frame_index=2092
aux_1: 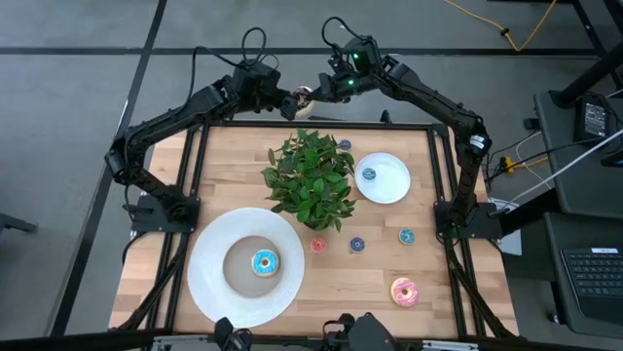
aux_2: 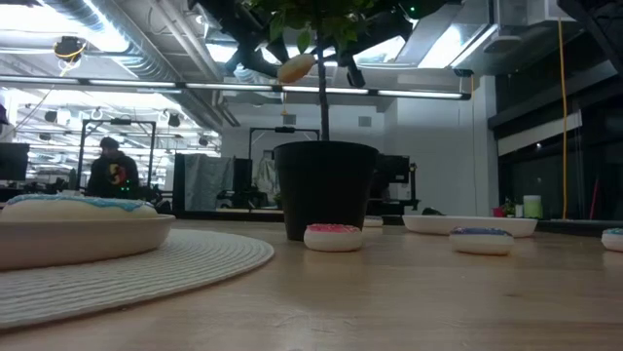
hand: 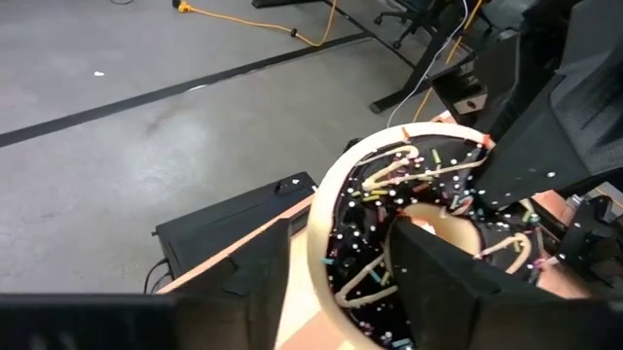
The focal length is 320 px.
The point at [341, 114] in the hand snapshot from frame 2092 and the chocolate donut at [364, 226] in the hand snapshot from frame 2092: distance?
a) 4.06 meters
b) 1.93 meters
b

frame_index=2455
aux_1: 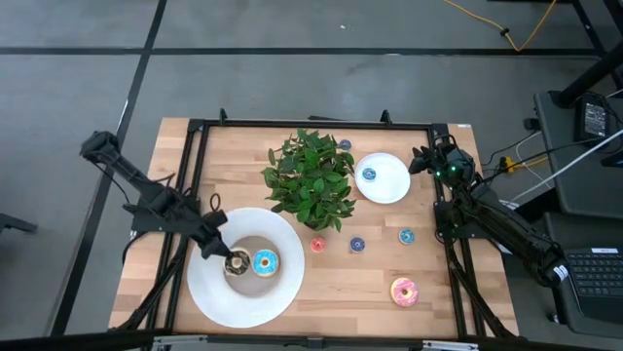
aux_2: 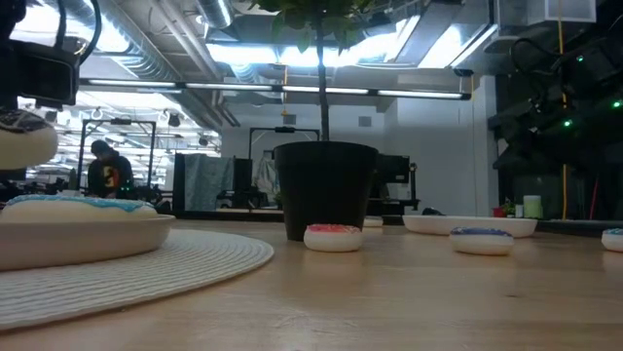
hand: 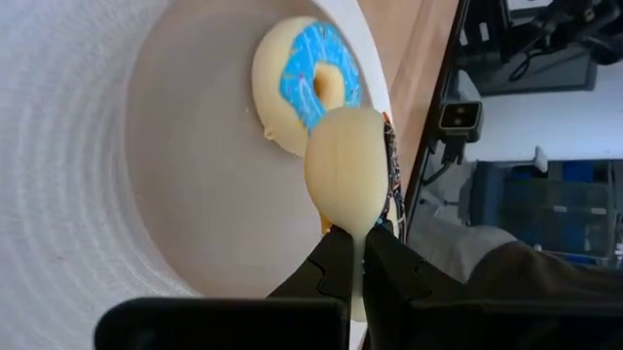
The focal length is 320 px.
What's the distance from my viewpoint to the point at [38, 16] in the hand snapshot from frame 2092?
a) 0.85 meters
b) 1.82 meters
b

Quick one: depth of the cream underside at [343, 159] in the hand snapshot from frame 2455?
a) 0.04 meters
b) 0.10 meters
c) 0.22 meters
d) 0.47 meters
b

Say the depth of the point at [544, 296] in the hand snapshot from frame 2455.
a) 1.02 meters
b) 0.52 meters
b

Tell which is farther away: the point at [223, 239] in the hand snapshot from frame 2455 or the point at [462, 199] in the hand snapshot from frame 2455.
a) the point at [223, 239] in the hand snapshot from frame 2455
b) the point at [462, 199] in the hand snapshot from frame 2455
b

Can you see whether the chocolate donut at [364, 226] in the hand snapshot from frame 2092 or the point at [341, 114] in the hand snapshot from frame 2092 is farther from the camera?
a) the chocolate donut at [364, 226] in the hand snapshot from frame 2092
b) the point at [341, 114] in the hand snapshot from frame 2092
b

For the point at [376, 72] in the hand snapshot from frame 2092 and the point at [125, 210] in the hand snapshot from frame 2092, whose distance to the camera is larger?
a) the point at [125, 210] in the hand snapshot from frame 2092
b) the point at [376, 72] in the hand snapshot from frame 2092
b

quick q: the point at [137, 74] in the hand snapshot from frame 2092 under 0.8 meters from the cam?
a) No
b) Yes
a

